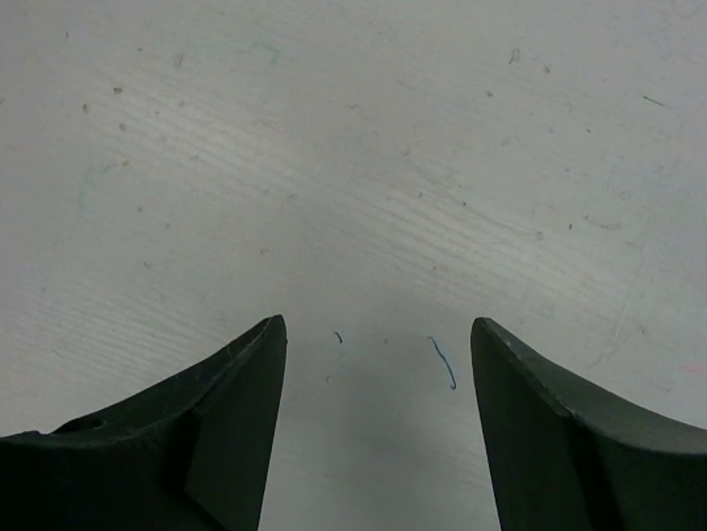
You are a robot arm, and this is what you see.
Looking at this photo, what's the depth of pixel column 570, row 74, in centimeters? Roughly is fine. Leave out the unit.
22
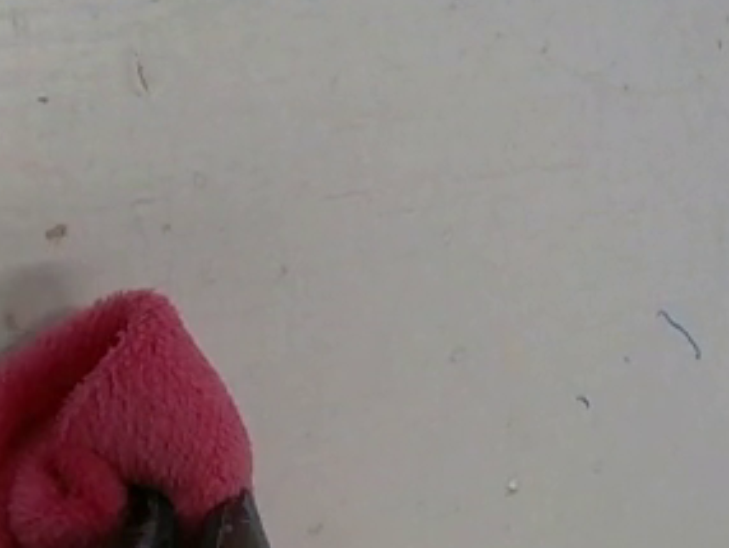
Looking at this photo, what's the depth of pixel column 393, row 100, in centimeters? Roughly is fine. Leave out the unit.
20
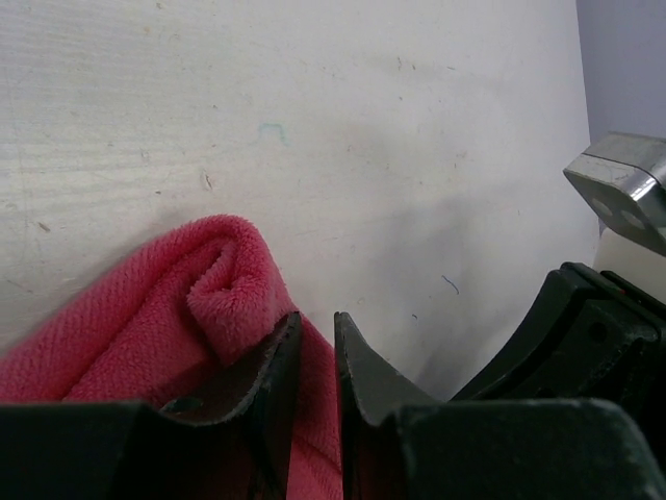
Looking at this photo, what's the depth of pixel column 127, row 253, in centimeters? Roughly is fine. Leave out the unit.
12
